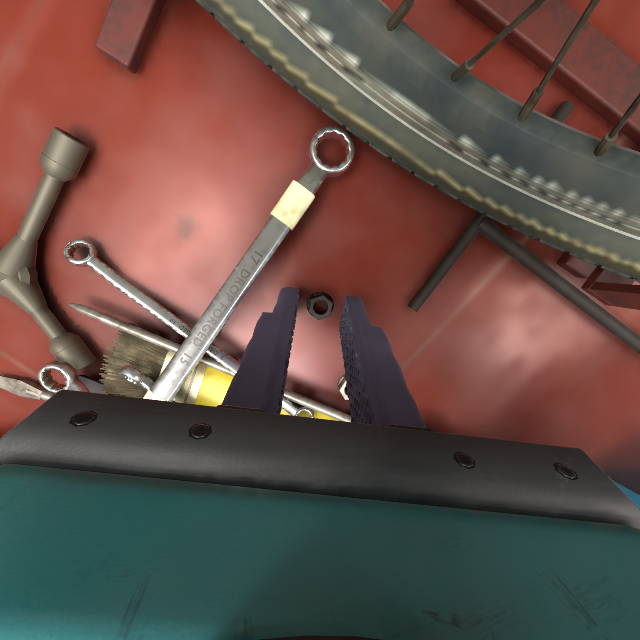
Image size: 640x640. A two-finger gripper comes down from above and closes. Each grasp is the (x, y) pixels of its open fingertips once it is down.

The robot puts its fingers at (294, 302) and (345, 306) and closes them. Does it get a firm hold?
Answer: Yes

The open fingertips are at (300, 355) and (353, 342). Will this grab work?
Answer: No

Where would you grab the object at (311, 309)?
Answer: [[292, 309], [348, 300]]

